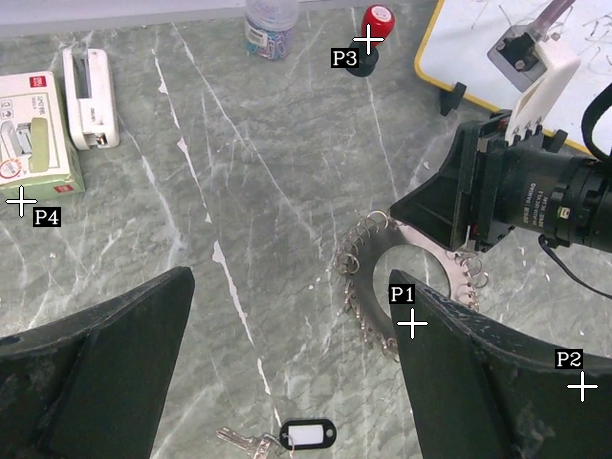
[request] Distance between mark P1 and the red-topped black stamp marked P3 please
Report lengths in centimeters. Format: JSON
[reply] {"estimate_cm": 39.6}
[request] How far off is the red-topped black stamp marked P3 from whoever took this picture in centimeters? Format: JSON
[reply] {"estimate_cm": 42.5}
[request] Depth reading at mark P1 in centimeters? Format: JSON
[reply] {"estimate_cm": 11.9}
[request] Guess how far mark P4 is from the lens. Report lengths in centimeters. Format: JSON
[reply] {"estimate_cm": 31.5}
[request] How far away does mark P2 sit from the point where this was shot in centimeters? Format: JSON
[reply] {"estimate_cm": 4.6}
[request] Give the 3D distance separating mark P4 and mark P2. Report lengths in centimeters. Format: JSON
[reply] {"estimate_cm": 38.8}
